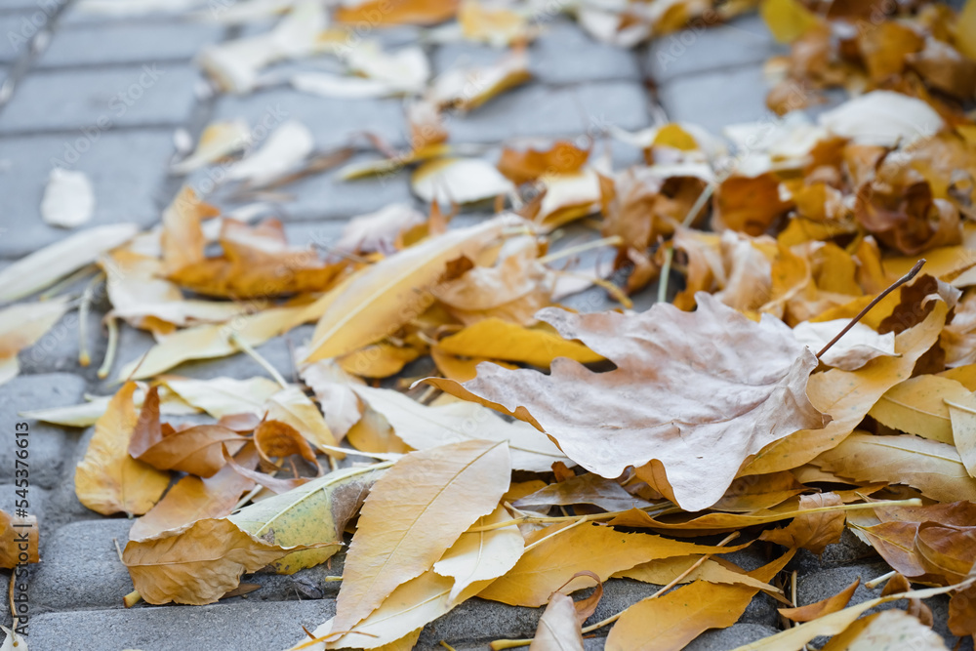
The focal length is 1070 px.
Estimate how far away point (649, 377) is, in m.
0.413
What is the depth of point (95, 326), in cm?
51.7
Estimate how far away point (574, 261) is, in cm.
52.9
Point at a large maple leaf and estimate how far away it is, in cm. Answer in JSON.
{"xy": [664, 394], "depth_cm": 40.6}
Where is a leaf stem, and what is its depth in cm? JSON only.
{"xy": [873, 305], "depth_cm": 37.6}
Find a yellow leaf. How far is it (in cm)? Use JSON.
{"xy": [578, 557], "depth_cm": 38.3}
